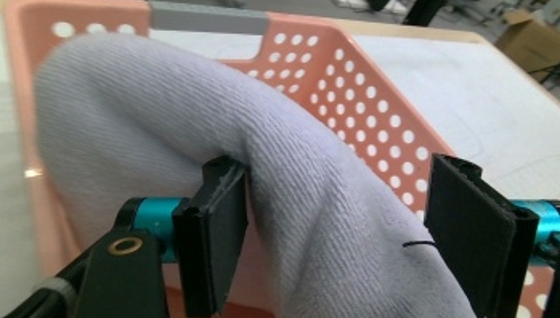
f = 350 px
Query: How far into the scene is the basket wall seen at (x=348, y=82), counting from the camera in centimeters? Just the number.
Result: 26.6
Query: Which one is farther, camera-wise: the spot at pixel (x=541, y=126) or the spot at pixel (x=161, y=113)?
Result: spot at pixel (x=541, y=126)
Query: How far off is the towel seen at (x=162, y=121) from the basket wall seen at (x=348, y=82) in centimeters? Just the number.
Result: 19.6
Query: depth from camera for the towel seen at (x=162, y=121)
Report lengths in centimeters. Just the number.
Result: 9.5
Query: Find the real distance, not the image one, between the spot at pixel (x=499, y=10) and the spot at pixel (x=10, y=48). Report lengths in centimeters. Just the number.
Result: 451.9
Query: How far off is the spot at pixel (x=143, y=172) from whoever took this picture in centimeters? Just the number.
Result: 10.3
